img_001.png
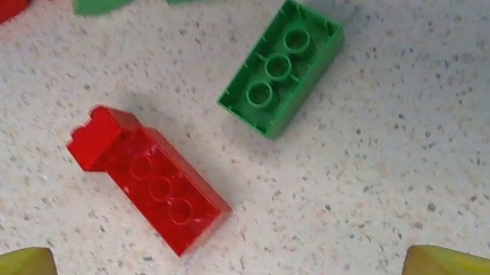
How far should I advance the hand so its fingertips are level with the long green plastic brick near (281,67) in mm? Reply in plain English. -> 144 millimeters from the fingertips.
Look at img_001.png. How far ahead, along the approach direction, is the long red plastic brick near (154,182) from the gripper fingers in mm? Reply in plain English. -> 120 millimeters forward.
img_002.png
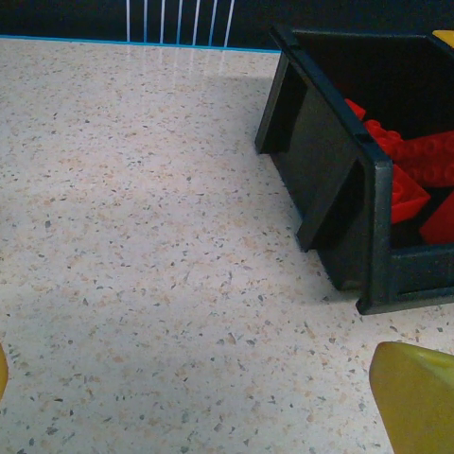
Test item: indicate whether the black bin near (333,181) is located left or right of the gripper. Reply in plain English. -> The answer is right.
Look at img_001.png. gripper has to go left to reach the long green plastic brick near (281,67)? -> No
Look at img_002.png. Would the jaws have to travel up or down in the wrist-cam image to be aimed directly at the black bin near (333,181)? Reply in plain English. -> I'd say up.
